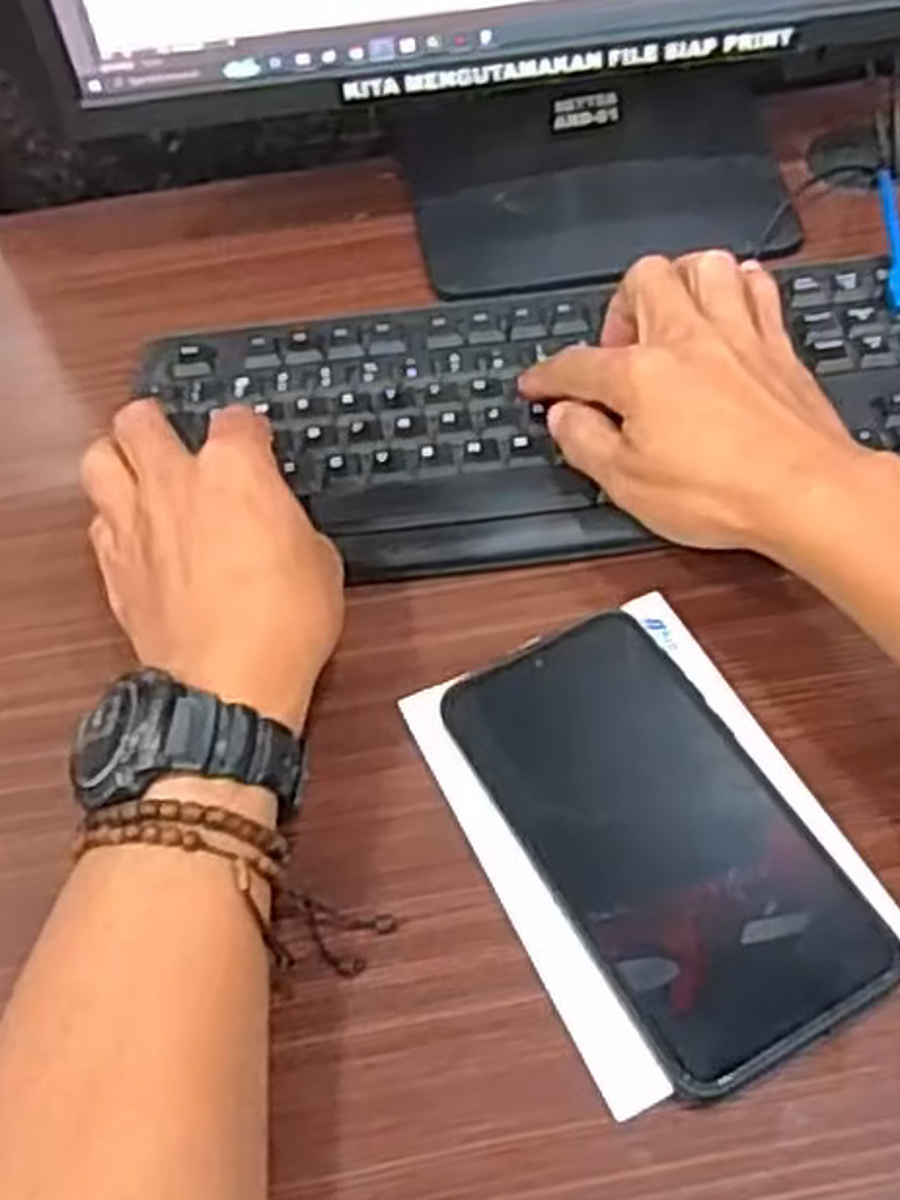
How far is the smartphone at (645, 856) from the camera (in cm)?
39.1
